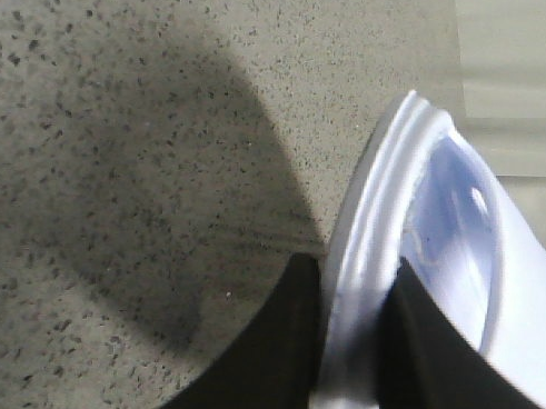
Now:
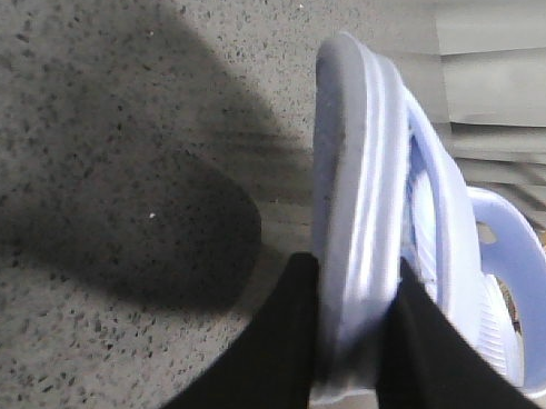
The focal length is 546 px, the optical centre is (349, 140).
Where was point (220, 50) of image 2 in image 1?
[294, 159]
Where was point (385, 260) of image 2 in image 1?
moved
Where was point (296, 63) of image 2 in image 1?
[348, 174]
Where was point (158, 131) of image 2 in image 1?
[241, 223]
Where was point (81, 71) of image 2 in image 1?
[200, 170]
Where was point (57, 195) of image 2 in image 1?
[168, 267]
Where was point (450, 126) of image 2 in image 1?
hidden
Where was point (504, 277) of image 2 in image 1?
hidden
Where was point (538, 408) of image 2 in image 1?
on the gripper
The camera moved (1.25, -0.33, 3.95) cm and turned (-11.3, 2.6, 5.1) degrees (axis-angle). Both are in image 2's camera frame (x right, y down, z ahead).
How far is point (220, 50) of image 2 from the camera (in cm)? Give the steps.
Match in image 1: (294, 159)
Lens distortion: small
Without the rotation = (294, 159) rotated by (11.3, -2.6, -5.1) degrees = (265, 57)
Parallax in x = 265 - 220 = 45 px
Pixels from centre = 265 - 349 = -84 px
Depth = (focal length · move right - pixels from centre · move ahead) / parallax = (546 · 1.25 - (-84) · 3.95) / 45 = (682.5 - (-331.8)) / 45 = 1014.3 / 45 = 22.5 cm
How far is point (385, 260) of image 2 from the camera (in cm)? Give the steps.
Match in image 1: it moved, so can't triangulate
Estimated depth ≈ 9.8 cm
